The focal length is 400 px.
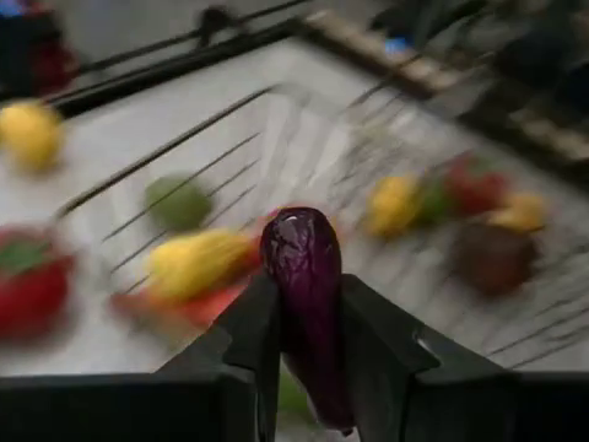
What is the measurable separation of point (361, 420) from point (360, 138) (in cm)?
49.0

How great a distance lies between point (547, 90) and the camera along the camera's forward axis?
55.1 cm

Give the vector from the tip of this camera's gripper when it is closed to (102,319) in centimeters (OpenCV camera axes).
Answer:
(-14.6, 5.3, 17.4)

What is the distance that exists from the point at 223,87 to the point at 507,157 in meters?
0.426

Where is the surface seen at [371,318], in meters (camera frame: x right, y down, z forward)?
(0.015, 0.019, 0.078)

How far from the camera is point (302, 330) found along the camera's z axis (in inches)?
3.74

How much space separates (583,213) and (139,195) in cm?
56.7

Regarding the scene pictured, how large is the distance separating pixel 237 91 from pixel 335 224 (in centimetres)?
25.4

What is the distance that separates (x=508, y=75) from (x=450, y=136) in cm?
10.6

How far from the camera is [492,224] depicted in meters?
0.381

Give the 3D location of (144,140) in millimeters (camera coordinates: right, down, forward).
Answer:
(-166, -89, 428)

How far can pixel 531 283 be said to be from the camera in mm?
427

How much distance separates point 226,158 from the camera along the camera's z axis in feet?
1.449

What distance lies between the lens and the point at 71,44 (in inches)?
83.93

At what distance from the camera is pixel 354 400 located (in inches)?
3.34

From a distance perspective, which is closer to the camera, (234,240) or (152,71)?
(234,240)

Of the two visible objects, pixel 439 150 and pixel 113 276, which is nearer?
pixel 113 276

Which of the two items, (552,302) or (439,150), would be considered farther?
(439,150)

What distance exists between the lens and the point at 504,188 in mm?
418

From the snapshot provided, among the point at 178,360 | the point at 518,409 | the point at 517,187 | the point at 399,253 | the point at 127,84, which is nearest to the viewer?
the point at 518,409

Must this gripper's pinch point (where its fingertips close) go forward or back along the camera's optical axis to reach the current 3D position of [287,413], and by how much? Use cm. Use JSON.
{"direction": "forward", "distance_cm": 15.9}

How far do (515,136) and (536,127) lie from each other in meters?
0.055

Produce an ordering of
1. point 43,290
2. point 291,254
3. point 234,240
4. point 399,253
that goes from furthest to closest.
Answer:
point 399,253 > point 234,240 > point 43,290 > point 291,254

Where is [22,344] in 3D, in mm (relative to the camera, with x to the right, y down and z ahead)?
(-185, 84, 257)

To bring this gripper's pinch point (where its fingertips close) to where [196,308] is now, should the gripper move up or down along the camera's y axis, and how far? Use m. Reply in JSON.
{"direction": "down", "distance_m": 0.039}

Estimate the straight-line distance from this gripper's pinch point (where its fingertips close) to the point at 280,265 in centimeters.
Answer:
1.7

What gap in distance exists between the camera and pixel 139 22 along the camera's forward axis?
2.509 meters
